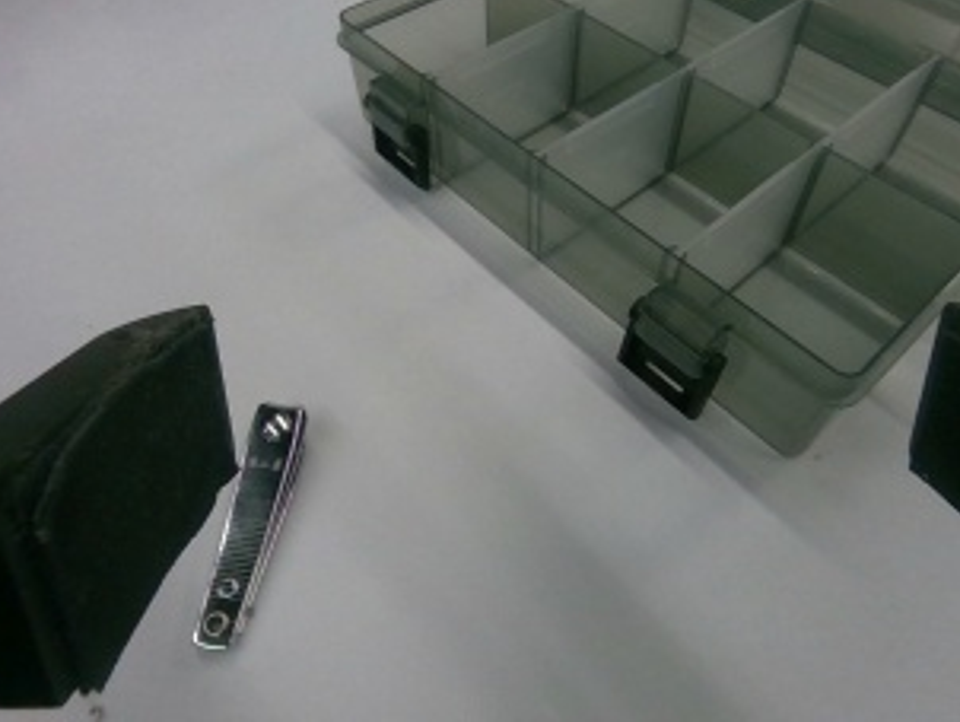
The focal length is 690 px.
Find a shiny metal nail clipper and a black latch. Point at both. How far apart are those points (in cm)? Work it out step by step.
Shiny metal nail clipper: pixel (262, 500), depth ≈ 16.4 cm
Black latch: pixel (672, 345), depth ≈ 16.9 cm
Difference across the image ≈ 10.5 cm
Depth difference = 16.9 - 16.4 = 0.5 cm
Distance = √(difference across the image² + depth difference²) = √(10.5² + 0.5²) = 10.5 cm
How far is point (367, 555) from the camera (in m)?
0.163
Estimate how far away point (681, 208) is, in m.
0.232
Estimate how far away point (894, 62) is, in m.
0.226
